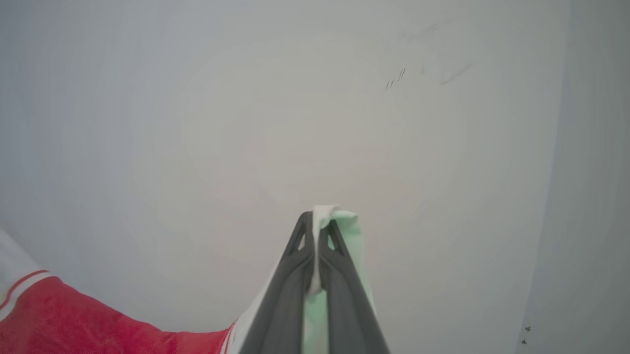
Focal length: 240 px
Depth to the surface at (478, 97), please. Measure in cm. 33.7
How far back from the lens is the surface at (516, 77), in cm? 32.5
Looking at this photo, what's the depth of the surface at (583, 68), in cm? 30.2
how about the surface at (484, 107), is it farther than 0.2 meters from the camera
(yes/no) Yes
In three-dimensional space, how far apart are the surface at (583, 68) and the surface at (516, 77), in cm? 8.5
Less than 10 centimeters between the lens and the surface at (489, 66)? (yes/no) No
